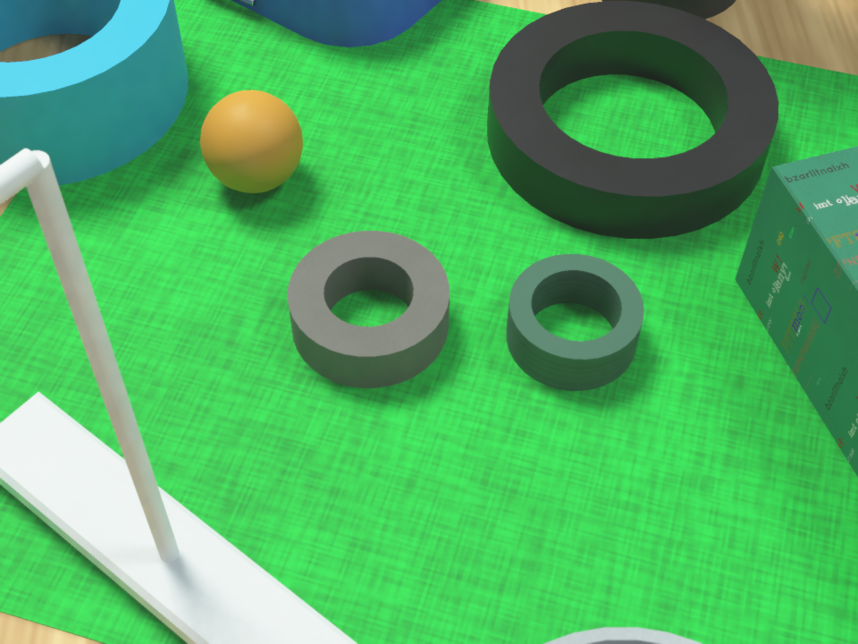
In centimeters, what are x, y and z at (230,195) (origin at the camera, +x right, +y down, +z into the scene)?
(-7.9, -5.1, 48.8)

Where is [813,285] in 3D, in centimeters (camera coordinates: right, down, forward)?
(12.8, -1.2, 40.7)

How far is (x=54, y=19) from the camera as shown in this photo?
541mm

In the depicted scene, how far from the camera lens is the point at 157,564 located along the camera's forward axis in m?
0.376

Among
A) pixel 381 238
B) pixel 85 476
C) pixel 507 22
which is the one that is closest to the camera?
pixel 85 476

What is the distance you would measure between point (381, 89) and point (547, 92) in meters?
0.071

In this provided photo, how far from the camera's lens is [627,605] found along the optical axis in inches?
15.04

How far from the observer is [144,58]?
1.557 feet

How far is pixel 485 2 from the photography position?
564 millimetres

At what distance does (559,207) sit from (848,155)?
110 millimetres

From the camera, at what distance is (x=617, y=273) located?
1.444 ft

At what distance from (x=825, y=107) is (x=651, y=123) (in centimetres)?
7.7

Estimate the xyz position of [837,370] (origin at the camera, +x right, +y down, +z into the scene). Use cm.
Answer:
(13.6, 1.6, 40.6)

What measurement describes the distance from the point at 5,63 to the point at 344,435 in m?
0.194

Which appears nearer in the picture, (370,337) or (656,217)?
(370,337)

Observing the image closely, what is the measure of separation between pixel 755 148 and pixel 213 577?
26.1 cm

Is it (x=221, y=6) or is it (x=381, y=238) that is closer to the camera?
(x=381, y=238)

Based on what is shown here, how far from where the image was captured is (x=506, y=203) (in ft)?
1.596

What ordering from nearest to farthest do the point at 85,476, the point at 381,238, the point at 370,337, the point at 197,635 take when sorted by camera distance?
the point at 197,635 → the point at 85,476 → the point at 370,337 → the point at 381,238

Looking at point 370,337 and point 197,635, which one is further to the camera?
point 370,337

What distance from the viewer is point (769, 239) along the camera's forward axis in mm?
428

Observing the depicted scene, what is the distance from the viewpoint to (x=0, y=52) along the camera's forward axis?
541mm

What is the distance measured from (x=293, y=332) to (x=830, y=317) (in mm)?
184
